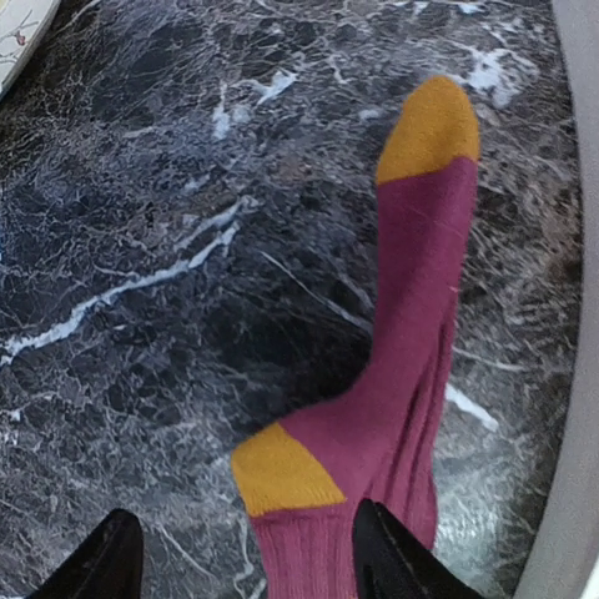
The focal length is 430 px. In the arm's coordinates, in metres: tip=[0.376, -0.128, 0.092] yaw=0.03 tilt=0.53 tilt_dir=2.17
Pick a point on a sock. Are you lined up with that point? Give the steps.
Sock: at (357, 446)
Where the gripper would land: (296, 446)
Gap right in the image ~ 0.022 m
Gap up in the image ~ 0.002 m
Image right, in the arm's axes = (cos(yaw), sin(yaw)) = (cos(0.03), sin(0.03)) = (1.000, 0.030)
Image up, in the arm's axes = (-sin(yaw), cos(yaw)) = (-0.030, 1.000)
Move = gap right * image right + gap up * image up = 0.022 * (1.000, 0.030) + 0.002 * (-0.030, 1.000) = (0.022, 0.003) m
Goal = tip + move = (0.376, -0.128) + (0.022, 0.003) = (0.398, -0.125) m
Length of the move = sqrt(0.022**2 + 0.003**2) = 0.022 m
Lined up (within 0.02 m)? 0.022 >= 0.02, so no
